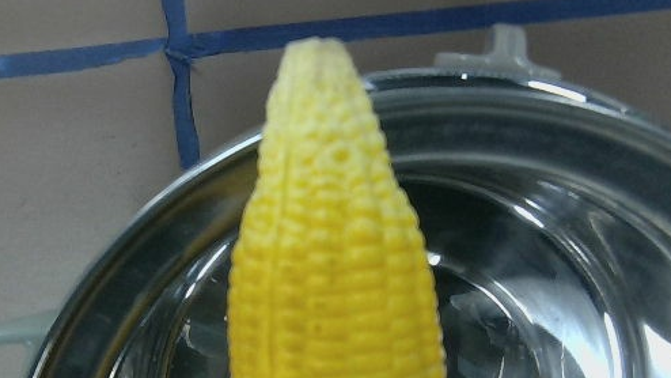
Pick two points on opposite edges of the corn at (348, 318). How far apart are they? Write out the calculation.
Real span: about 4.6 cm
Endpoints: (228, 328), (437, 312)
Span in the image = sqrt((437 - 228)^2 + (328 - 312)^2) = 210 px
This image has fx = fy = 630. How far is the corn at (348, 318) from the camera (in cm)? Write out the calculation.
Depth = focal length * real span / span in the image = 630 * 4.6 / 210 = 13.8 cm
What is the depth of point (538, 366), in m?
0.257
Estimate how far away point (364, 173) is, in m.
0.130
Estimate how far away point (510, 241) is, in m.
0.236
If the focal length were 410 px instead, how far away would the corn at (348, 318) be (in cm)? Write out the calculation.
Depth = focal length * real span / span in the image = 410 * 4.6 / 210 = 9.0 cm
